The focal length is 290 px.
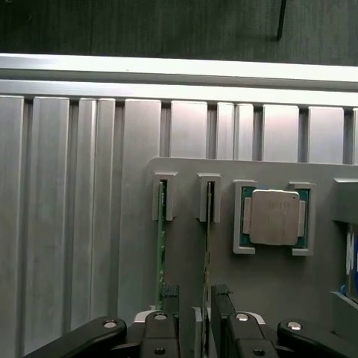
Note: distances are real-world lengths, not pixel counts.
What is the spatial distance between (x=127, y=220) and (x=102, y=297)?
70 mm

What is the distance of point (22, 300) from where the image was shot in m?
0.252

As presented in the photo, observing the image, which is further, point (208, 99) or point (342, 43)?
point (342, 43)

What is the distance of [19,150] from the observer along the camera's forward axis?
9.96 inches

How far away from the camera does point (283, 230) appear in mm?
230

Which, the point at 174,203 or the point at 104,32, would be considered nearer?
the point at 174,203

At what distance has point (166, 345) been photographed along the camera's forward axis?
8.8cm

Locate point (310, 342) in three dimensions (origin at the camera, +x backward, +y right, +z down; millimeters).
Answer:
(-91, 42, 52)

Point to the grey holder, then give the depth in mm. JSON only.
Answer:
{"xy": [188, 170], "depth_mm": 248}

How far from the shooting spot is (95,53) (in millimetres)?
1090

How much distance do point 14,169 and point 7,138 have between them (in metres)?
0.027

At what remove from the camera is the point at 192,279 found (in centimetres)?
24.3

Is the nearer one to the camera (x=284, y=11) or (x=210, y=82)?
(x=210, y=82)

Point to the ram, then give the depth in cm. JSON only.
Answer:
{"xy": [208, 238], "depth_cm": 22.0}

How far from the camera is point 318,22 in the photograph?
44.36 inches

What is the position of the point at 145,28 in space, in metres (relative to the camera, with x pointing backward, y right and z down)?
(-1.102, -0.124, -0.563)

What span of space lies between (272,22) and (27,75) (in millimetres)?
1114

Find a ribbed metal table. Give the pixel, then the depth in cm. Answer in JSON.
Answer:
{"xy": [55, 223], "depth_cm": 25.1}

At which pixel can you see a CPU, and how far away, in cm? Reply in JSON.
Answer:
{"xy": [273, 216], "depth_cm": 23.0}

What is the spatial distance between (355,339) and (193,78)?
24.1cm

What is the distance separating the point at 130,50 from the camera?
3.591 ft
